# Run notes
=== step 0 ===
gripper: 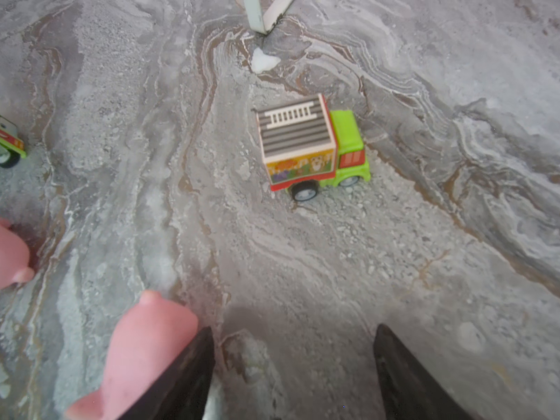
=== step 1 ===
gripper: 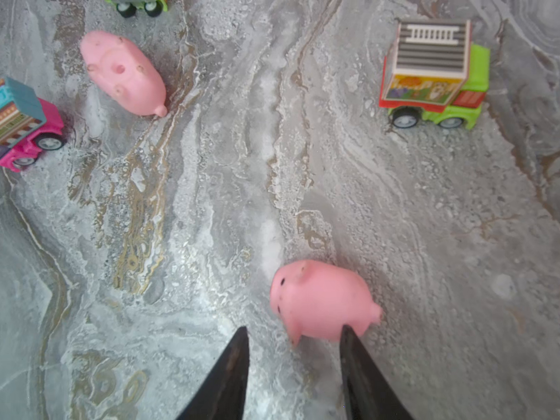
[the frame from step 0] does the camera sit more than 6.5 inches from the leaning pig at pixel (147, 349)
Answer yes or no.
No.
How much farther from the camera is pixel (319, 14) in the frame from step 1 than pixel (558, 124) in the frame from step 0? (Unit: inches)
1.3 inches.
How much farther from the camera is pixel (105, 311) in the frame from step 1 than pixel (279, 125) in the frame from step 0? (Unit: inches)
2.0 inches.
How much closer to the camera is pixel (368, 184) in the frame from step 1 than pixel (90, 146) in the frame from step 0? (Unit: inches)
1.0 inches.
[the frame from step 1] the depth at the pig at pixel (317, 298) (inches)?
Approx. 3.8 inches.
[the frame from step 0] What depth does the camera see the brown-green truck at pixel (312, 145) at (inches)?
Approx. 3.5 inches.
